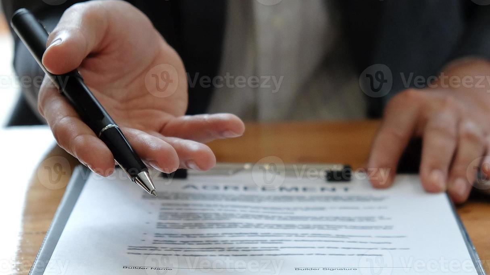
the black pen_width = 1.2 cm
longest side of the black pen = 12.0 cm
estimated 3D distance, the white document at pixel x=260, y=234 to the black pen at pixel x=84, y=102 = 11.9 cm
